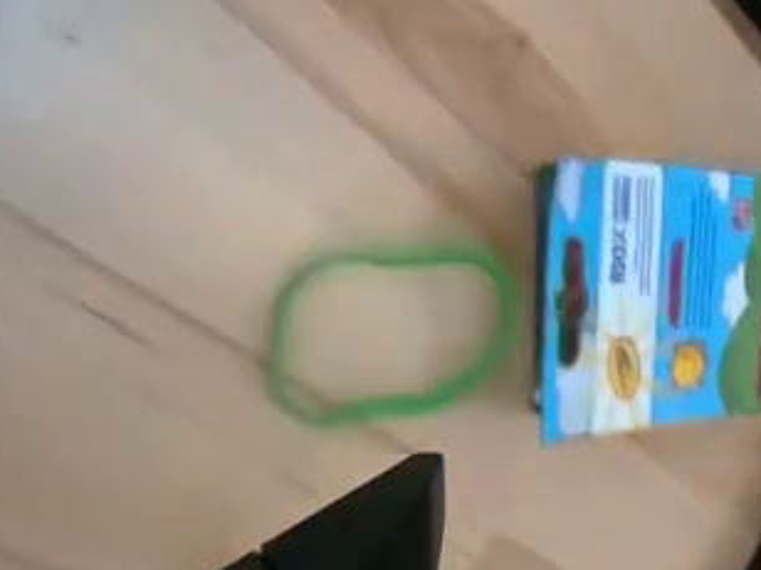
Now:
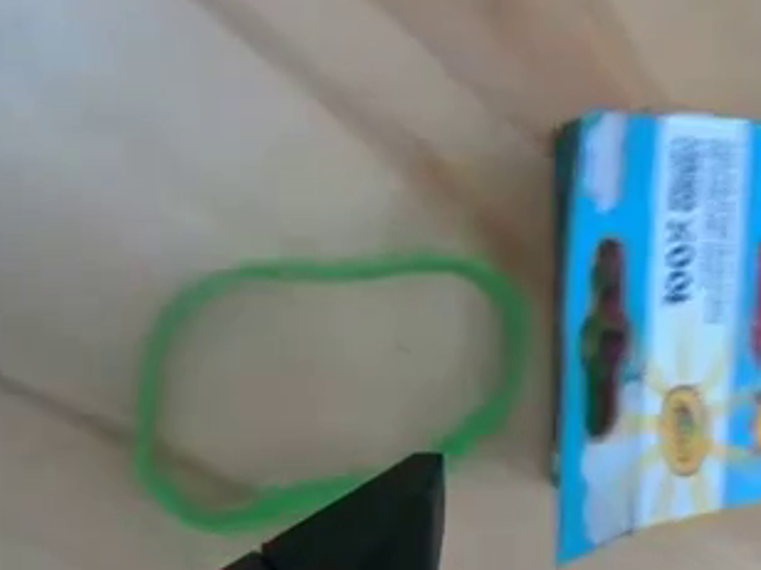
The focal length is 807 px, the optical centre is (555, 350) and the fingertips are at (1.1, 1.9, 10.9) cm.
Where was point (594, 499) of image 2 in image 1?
[564, 409]
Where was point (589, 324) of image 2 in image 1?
[560, 293]
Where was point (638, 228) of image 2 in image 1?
[592, 232]
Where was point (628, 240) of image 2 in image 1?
[586, 240]
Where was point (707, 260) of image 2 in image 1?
[638, 255]
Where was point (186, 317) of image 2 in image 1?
[300, 287]
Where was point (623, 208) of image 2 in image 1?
[582, 219]
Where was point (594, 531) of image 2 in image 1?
[564, 432]
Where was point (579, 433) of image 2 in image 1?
[554, 363]
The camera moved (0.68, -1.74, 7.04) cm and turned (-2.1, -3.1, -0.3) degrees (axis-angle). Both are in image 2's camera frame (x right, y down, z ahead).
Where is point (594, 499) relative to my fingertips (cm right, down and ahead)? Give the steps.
Same point in image 1: (564, 409)
Lens distortion: small
Without the rotation = (564, 409) rotated by (2.1, 3.1, 0.3) degrees = (607, 380)
Parallax in y = 380 - 499 = -119 px
Pixels from centre = 380 - 350 = 30 px
Depth = (focal length * move down - pixels from centre * move ahead) / parallax = (807 * (-1.74) - 30 * 7.04) / (-119) = (-1404.18 - 211.2) / (-119) = -1615.38 / (-119) = 13.6 cm
Right of the camera = (x - centre x) * depth / focal length = (594 - 555) * 13.6 / 807 = 0.7 cm
Down from the camera = (y - centre y) * depth / focal length = (499 - 350) * 13.6 / 807 = 2.5 cm
Offset = (right, down, depth) - fingertips = (0.7, 2.5, 13.6) - (1.1, 1.9, 10.9) = (-0.4, 0.6, 2.7) cm
Between the fingers? no
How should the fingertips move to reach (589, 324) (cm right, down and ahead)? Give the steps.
Same point in image 1: (560, 293)
Lens distortion: small
Without the rotation = (560, 293) rotated by (2.1, 3.1, 0.3) degrees = (604, 263)
Parallax in y = 263 - 324 = -61 px
Pixels from centre = 263 - 350 = -87 px
Depth = (focal length * move down - pixels from centre * move ahead) / parallax = (807 * (-1.74) - (-87) * 7.04) / (-61) = (-1404.18 - (-612.48)) / (-61) = -791.7 / (-61) = 13.0 cm
Right of the camera = (x - centre x) * depth / focal length = (589 - 555) * 13.0 / 807 = 0.5 cm
Down from the camera = (y - centre y) * depth / focal length = (324 - 350) * 13.0 / 807 = -0.4 cm
Offset = (right, down, depth) - fingertips = (0.5, -0.4, 13.0) - (1.1, 1.9, 10.9) = (-0.6, -2.3, 2.1) cm
Between the fingers? no
